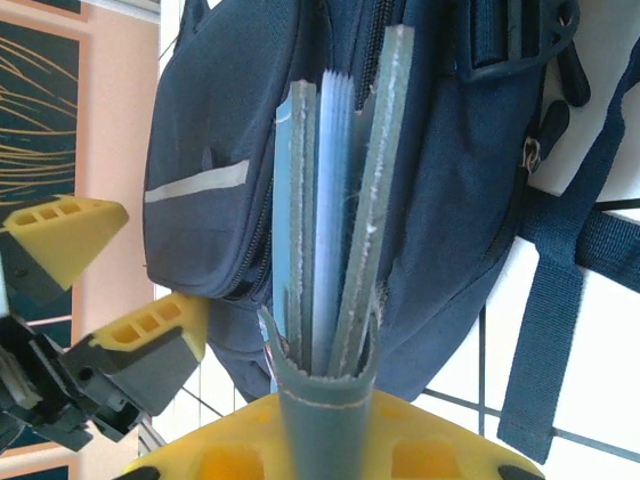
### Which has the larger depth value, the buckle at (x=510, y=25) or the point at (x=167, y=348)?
The point at (x=167, y=348)

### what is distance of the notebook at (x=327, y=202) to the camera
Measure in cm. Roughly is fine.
Approx. 7 cm

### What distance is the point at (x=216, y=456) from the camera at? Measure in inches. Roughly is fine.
Approx. 3 in

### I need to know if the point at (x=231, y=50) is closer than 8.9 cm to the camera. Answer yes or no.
No

